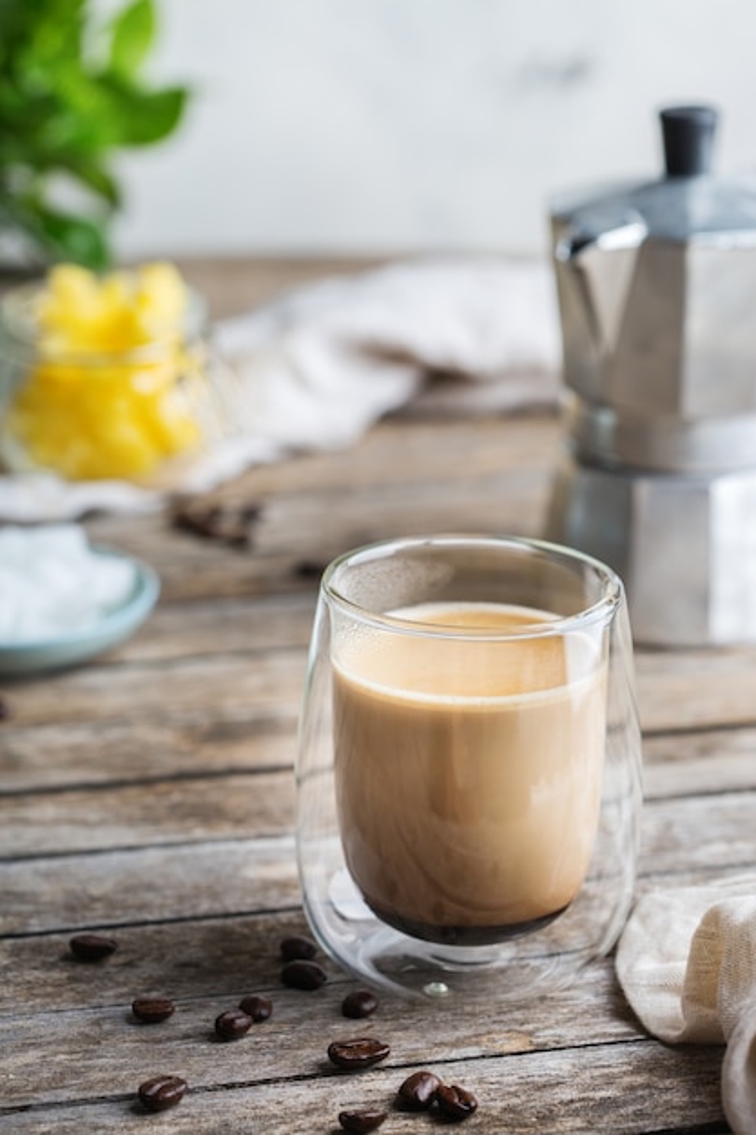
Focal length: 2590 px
I'd like the distance from the camera to the point at column 524, row 0. Report lengths in centimeters. Answer in a sentence.
In this image, the depth of the point at column 524, row 0 is roughly 132.4 cm.
Camera distance of the green plant leaf at column 142, row 111 in centimeters? Answer in a sentence.
The range from the camera to the green plant leaf at column 142, row 111 is 115.7 cm.
Distance between the double-walled glass cup at column 468, row 764 and the green plant leaf at column 142, row 111 please
Report lengths in centimeters. Answer in a sentence.
The direct distance between the double-walled glass cup at column 468, row 764 and the green plant leaf at column 142, row 111 works out to 62.0 cm.
Under 120 cm from the camera, the black knob on moka pot at column 688, row 140? Write 1 for yes and 0 for no.
1
Camera distance of the point at column 252, row 883 in centimeters? Answer in a sentence.
Measured from the camera, the point at column 252, row 883 is 67.2 cm away.
I'm wondering how far the point at column 524, row 0 is from the black knob on moka pot at column 688, row 140. Report lengths in centimeters. Answer in a sentence.
The direct distance between the black knob on moka pot at column 688, row 140 and the point at column 524, row 0 works out to 55.8 cm.
